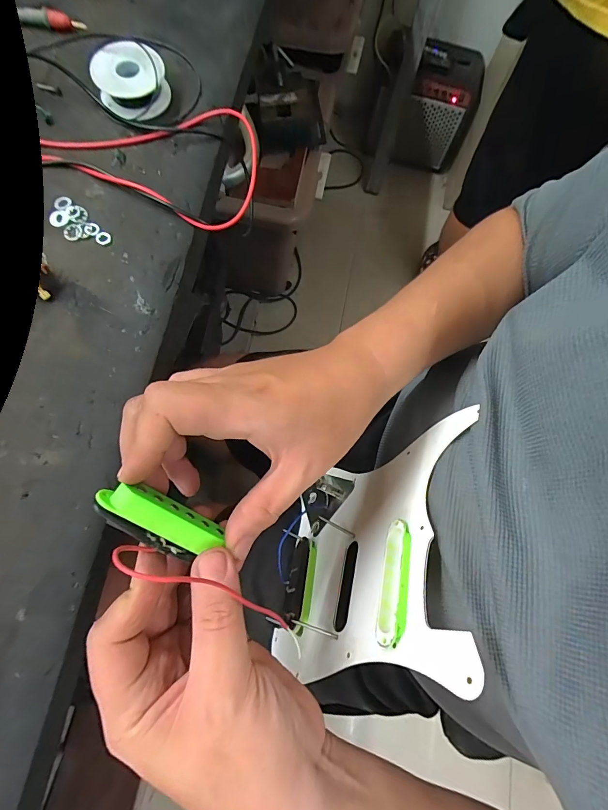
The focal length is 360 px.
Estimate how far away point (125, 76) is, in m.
0.305
